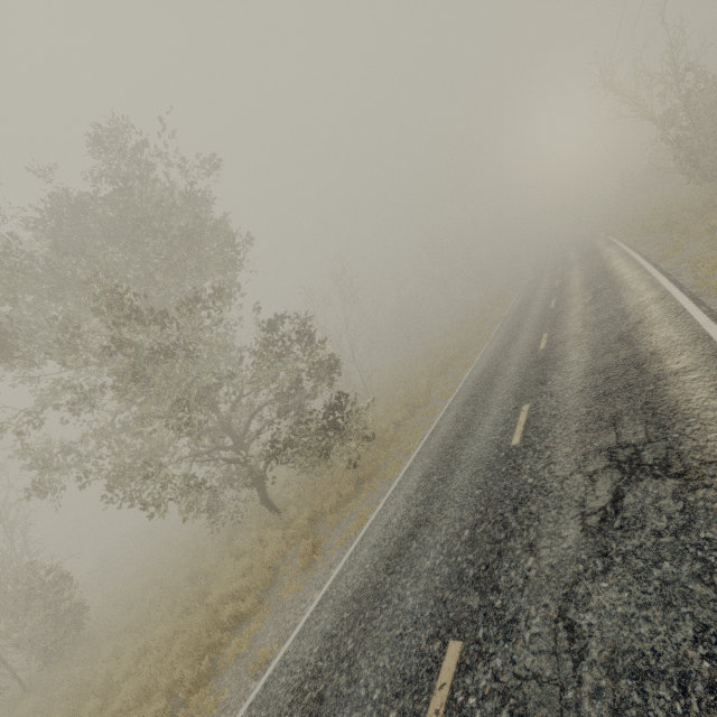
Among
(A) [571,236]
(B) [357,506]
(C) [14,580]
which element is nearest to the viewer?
(B) [357,506]

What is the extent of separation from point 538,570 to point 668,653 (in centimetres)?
145

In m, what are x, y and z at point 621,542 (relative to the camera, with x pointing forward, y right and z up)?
(3.95, 2.90, -2.03)

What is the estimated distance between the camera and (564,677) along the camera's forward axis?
10.3ft

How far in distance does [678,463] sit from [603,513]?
3.74 ft

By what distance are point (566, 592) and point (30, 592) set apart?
18.8m

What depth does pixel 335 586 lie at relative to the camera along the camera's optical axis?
22.6 feet

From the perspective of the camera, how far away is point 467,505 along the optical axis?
638 centimetres

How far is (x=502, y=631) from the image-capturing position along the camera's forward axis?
385 cm

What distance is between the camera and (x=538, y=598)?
12.9 ft

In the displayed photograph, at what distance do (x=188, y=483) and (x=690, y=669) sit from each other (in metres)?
9.74

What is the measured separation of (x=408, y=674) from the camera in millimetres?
4074

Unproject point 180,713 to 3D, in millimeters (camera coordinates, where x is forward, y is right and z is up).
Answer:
(6371, -3156, -6301)

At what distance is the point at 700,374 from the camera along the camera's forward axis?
19.1ft

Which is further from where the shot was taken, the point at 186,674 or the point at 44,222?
the point at 44,222

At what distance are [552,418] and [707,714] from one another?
17.2 ft

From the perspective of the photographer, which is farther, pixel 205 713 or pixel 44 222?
pixel 44 222

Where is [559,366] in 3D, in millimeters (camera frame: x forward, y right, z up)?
(9562, 5364, -224)

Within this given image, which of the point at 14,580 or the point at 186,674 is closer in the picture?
the point at 186,674

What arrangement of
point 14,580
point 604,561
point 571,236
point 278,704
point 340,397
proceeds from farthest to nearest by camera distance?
point 571,236 → point 14,580 → point 340,397 → point 278,704 → point 604,561

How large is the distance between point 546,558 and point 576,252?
105 ft

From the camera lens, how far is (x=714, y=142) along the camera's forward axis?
635 inches

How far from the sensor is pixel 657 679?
9.05ft
